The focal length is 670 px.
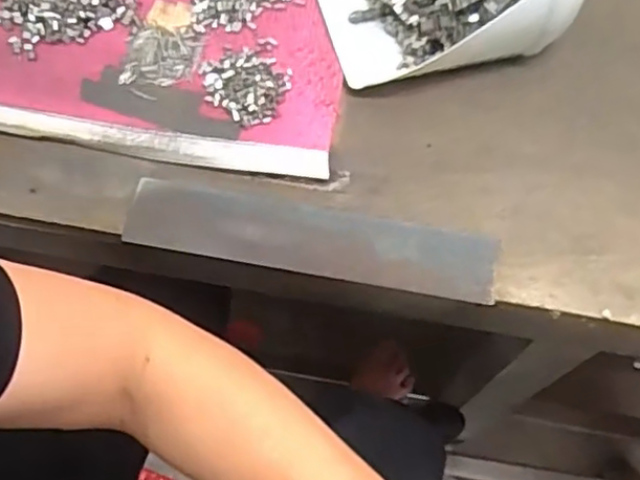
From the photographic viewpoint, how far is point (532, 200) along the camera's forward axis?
1.535 feet

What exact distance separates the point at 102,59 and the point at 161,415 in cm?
28.7

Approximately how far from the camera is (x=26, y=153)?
482mm

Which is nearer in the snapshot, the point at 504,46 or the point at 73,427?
the point at 73,427

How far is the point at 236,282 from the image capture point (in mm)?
481

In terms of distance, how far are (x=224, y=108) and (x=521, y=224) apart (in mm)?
223

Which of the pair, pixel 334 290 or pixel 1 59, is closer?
pixel 334 290

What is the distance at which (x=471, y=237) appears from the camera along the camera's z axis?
45.1 cm

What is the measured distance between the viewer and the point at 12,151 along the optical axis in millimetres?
482

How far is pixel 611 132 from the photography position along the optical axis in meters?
0.481

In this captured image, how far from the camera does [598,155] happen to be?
475mm

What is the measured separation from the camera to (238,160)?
1.551 ft

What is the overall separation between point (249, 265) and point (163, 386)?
4.86 inches

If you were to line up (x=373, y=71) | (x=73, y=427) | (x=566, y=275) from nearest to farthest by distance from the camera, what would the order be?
1. (x=73, y=427)
2. (x=566, y=275)
3. (x=373, y=71)

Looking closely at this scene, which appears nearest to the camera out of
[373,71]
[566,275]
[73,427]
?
[73,427]

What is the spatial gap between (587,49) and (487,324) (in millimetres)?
219

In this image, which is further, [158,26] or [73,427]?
[158,26]

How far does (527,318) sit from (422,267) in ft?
0.266

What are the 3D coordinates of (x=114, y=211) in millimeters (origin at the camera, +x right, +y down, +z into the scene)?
(-142, -20, 463)

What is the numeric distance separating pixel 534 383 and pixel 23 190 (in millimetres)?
461

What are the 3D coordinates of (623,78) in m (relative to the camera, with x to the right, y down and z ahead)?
(0.225, -0.120, 0.496)

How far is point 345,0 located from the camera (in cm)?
51.9

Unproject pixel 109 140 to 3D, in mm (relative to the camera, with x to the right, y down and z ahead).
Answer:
(-149, -70, 477)
